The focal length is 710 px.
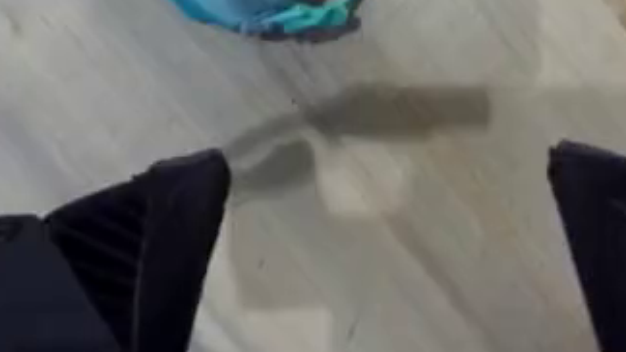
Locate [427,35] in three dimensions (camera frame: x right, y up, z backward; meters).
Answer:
(0.051, 0.062, -0.306)

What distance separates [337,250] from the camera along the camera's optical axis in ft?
1.066

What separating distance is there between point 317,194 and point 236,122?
48 millimetres

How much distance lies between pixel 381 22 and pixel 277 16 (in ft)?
0.207

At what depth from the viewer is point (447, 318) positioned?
325 mm

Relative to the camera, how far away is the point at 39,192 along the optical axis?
1.091 feet

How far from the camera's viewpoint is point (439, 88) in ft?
1.015

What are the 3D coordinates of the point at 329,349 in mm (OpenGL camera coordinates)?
(8, -79, -332)

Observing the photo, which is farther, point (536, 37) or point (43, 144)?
point (43, 144)

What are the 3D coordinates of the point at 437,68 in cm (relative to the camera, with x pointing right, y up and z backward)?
(5.5, 4.8, -30.8)

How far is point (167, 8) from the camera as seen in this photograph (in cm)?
31.4

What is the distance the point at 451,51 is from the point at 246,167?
0.105 m

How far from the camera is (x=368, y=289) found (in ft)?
1.071

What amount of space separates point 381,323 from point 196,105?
0.130 metres

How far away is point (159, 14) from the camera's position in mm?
315

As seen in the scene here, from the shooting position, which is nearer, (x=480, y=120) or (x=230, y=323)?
(x=480, y=120)

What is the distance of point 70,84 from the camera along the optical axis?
32.3cm

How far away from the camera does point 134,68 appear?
0.320 m

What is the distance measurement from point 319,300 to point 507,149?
0.358ft

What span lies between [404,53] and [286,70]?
0.053 metres

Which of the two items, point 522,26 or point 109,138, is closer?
point 522,26
